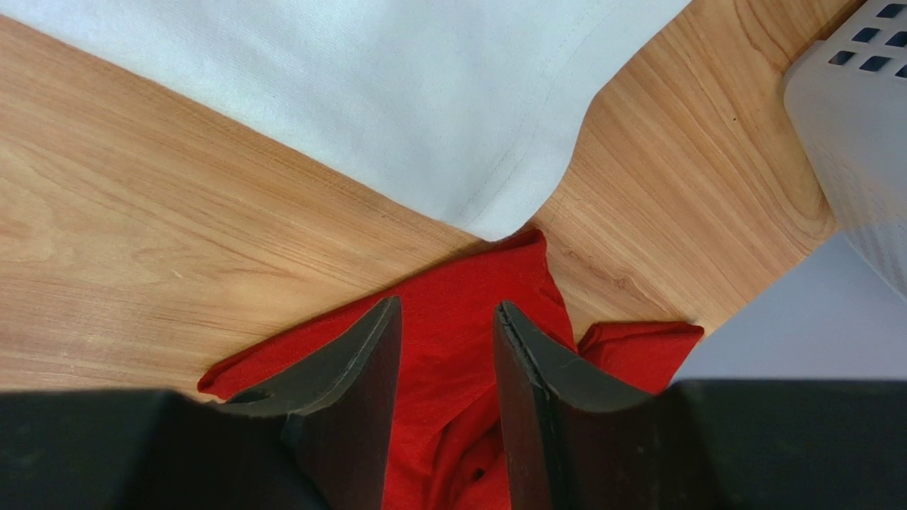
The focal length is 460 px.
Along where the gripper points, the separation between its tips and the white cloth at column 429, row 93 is 0.049m.
